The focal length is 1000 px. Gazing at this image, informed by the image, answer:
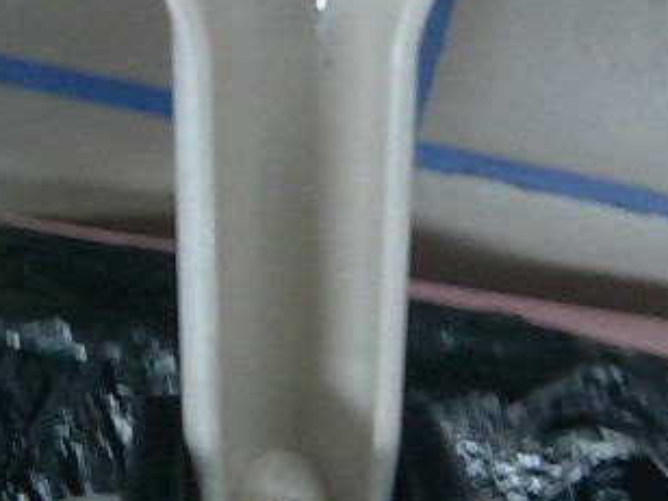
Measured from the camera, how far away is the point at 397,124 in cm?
13.2

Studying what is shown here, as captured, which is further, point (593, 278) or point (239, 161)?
point (593, 278)

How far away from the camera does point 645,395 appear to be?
11.15 inches

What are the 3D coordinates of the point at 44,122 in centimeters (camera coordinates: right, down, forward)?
(-9.3, -4.1, 31.3)

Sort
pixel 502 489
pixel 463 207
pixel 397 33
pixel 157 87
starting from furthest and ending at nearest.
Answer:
pixel 463 207 > pixel 157 87 > pixel 502 489 > pixel 397 33

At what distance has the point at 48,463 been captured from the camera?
272 millimetres

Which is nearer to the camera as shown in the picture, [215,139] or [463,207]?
[215,139]

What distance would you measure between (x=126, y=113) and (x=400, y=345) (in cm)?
20.4

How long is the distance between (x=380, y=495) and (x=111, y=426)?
0.148m

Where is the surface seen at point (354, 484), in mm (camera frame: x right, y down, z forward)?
(3, 32, 140)

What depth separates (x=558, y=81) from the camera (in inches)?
12.95

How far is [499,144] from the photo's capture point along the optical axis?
332 millimetres

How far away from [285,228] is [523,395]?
160 millimetres

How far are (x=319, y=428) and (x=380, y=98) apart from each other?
0.047 metres

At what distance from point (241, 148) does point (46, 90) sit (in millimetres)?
195

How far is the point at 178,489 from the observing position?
122 mm

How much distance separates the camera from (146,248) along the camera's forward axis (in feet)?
0.977

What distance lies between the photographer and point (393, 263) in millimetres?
134

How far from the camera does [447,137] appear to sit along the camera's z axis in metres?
0.329

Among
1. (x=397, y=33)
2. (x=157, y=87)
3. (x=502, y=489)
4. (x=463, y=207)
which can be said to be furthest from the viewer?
(x=463, y=207)

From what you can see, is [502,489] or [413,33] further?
[502,489]

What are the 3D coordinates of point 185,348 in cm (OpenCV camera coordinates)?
(-2.0, 1.3, 13.6)

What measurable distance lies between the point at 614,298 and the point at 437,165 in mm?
76
